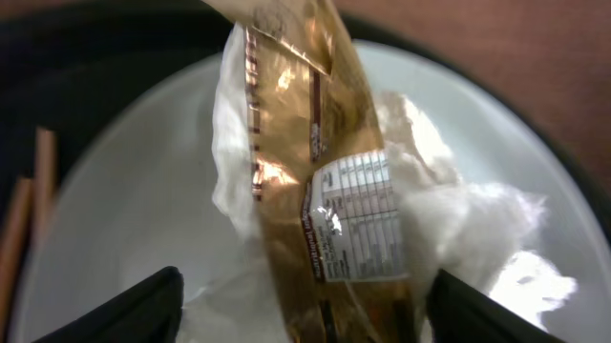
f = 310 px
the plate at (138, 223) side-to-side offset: 2.5 in left
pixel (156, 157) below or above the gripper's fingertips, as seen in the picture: above
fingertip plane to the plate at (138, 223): 1.1 in
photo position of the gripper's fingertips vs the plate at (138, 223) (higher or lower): lower
